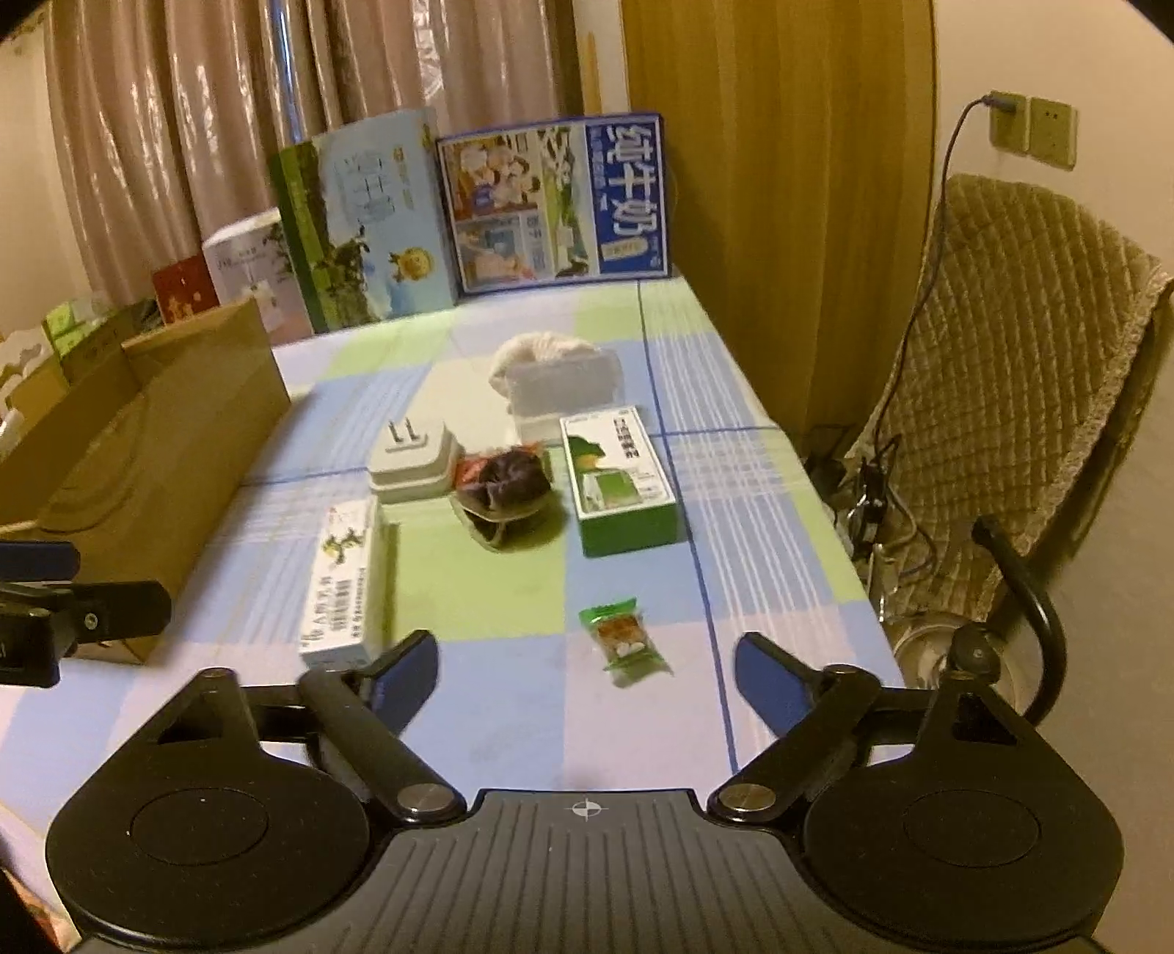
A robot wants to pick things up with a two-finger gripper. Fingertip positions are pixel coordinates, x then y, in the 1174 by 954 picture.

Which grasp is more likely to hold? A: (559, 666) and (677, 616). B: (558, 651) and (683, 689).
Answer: A

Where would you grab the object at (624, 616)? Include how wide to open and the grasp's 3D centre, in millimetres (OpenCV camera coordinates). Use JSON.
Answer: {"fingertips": [[569, 654], [661, 627]], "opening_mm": 48, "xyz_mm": [15, 67, 268]}

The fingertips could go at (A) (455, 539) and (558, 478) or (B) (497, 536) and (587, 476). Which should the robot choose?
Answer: A

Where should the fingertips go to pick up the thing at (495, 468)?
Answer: [[453, 546], [558, 472]]

